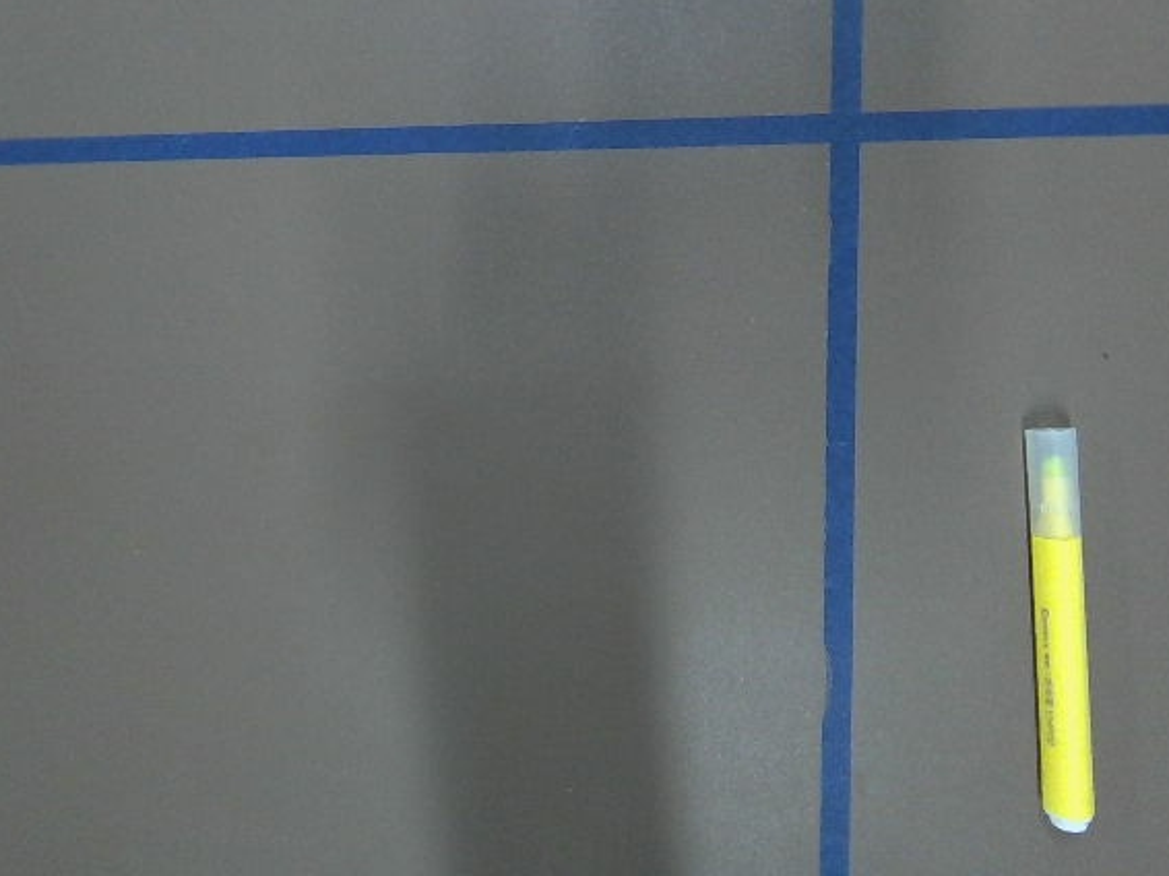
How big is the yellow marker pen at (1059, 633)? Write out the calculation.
Real size ≈ 13.7 cm
Opposite edges: (1050, 427), (1069, 832)
Size in the image = sqrt((1069 - 1050)^2 + (832 - 427)^2) = 405 px
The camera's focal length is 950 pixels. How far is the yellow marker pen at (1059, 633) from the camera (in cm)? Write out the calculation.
Depth = focal length * real size / size in the image = 950 * 13.7 / 405 = 32.1 cm
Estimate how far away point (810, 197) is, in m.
0.335
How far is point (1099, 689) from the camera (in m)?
0.328
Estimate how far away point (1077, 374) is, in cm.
32.5
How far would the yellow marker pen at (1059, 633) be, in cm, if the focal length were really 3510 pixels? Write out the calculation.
Depth = focal length * real size / size in the image = 3510 * 13.7 / 405 = 118.7 cm
